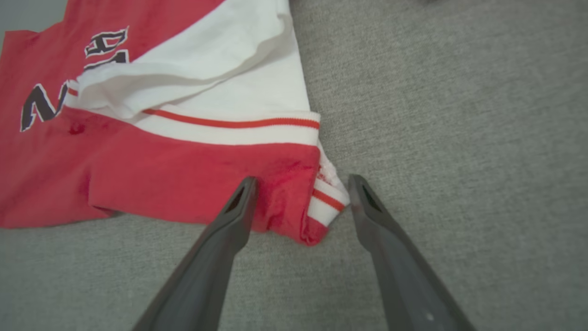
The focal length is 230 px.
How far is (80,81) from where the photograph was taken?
0.121 m

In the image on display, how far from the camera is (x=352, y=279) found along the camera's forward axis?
0.308 feet

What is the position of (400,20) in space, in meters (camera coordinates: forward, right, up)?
(0.114, 0.054, 0.074)

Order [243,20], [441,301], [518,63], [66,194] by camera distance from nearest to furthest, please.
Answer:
[441,301] → [518,63] → [243,20] → [66,194]

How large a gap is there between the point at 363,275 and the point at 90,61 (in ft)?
0.806

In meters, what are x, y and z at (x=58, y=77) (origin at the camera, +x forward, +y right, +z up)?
(0.187, -0.205, 0.077)

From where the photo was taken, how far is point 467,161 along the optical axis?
0.294ft

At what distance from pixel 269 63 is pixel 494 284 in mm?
136

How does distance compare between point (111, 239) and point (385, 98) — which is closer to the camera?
point (385, 98)

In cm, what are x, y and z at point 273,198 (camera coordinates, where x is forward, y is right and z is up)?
(10.5, -1.0, -1.5)

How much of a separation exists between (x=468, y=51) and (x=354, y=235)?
0.317 ft

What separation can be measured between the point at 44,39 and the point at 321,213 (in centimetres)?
31.3

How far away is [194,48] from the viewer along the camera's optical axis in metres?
0.126

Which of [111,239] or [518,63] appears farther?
[111,239]

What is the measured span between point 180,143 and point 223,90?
3.8cm

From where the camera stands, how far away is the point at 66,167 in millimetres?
152

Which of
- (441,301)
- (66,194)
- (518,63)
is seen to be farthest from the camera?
(66,194)

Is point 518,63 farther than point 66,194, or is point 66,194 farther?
point 66,194

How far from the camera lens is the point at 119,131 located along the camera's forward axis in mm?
140

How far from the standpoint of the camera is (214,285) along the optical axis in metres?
0.064

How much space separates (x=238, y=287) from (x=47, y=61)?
0.269m

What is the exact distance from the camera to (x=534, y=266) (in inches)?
3.02

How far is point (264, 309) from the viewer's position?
0.102 meters
